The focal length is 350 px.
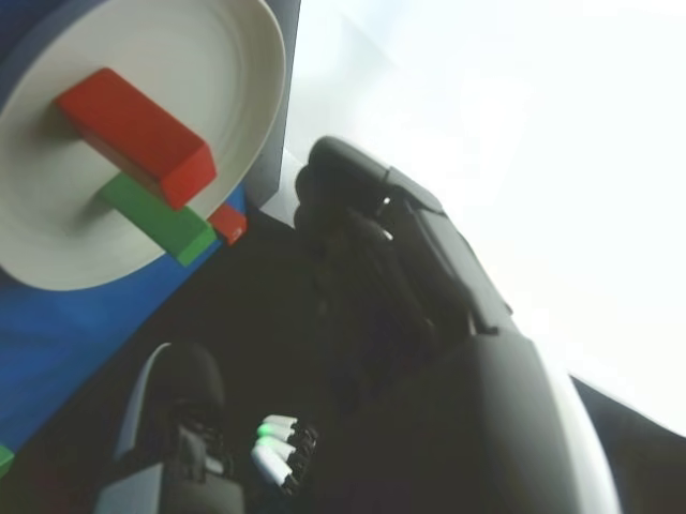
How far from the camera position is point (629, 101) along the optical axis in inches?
9.29

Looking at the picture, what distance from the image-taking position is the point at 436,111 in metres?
0.305

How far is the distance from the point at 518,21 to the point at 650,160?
0.142 metres

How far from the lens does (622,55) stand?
218 millimetres

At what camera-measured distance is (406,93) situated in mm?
303

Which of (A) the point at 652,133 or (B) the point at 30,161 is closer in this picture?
(B) the point at 30,161

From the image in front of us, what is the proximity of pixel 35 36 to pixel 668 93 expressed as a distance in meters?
0.326

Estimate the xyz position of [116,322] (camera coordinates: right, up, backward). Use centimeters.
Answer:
(-24.5, -4.8, -34.4)

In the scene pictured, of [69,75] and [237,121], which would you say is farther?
[237,121]

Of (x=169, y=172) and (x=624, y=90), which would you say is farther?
(x=624, y=90)

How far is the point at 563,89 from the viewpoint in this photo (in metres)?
0.248

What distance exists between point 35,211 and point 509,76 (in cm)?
30.4

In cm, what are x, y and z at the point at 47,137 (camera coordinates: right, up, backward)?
(-14.7, 6.3, -15.9)

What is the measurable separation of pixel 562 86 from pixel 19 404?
49.4 cm

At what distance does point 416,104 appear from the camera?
308 millimetres

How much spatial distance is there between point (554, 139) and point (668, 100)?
7.4cm

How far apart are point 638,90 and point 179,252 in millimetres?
314

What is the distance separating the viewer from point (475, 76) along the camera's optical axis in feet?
0.875

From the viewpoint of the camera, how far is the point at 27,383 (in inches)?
11.01

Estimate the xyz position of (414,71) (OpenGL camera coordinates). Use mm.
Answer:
(38, 163, -283)

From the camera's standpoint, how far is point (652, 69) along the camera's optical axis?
216 mm
